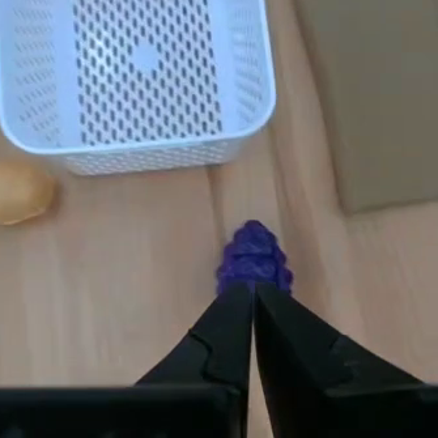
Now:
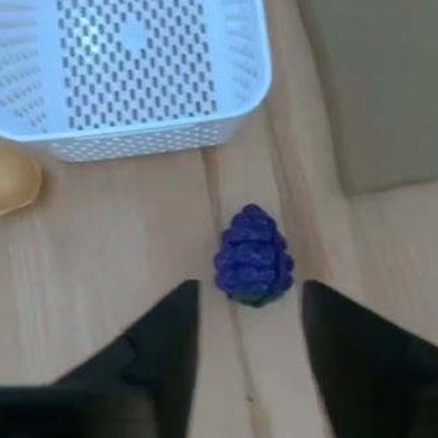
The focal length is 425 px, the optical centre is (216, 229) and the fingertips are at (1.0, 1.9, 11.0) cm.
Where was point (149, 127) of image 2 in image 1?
[158, 144]
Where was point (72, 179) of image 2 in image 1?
[83, 192]
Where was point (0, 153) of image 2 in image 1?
[17, 165]
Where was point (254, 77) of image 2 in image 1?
[259, 101]
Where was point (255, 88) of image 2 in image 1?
[260, 111]
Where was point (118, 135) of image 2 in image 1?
[129, 151]
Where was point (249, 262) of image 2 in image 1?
[250, 275]
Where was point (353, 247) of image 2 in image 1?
[350, 264]
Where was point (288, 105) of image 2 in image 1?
[290, 124]
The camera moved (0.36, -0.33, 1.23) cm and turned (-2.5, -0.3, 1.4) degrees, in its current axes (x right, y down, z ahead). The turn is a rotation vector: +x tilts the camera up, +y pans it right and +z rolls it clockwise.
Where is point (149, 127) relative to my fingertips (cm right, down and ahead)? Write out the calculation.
In image 1: (158, 144)
Lens distortion: small
Without the rotation = (158, 144) rotated by (2.5, 0.3, -1.4) degrees = (157, 126)
Parallax in x = 157 - 149 = 8 px, too small to triangulate
Estimated depth ≈ 21.6 cm
Right of the camera = (x - centre x) · depth / focal length = (149 - 216) · 21.6 / 425 = -3.4 cm
Down from the camera = (y - centre y) · depth / focal length = (127 - 229) · 21.6 / 425 = -5.2 cm
From the fingertips = (right, down, depth) - fingertips = (-3.4, -5.2, 21.6) - (1.0, 1.9, 11.0) = (-4.4, -7.1, 10.6) cm
Between the fingers? no
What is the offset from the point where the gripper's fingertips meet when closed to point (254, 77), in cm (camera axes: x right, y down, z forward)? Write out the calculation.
In image 1: (259, 101)
Lens distortion: small
Without the rotation = (259, 101) rotated by (2.5, 0.3, -1.4) degrees = (258, 79)
Parallax in x = 258 - 254 = 4 px, too small to triangulate
Estimated depth ≈ 23.4 cm
Right of the camera = (x - centre x) · depth / focal length = (254 - 216) · 23.4 / 425 = 2.1 cm
Down from the camera = (y - centre y) · depth / focal length = (77 - 229) · 23.4 / 425 = -8.4 cm
From the fingertips = (right, down, depth) - fingertips = (2.1, -8.4, 23.4) - (1.0, 1.9, 11.0) = (1.1, -10.3, 12.4) cm
Between the fingers? no
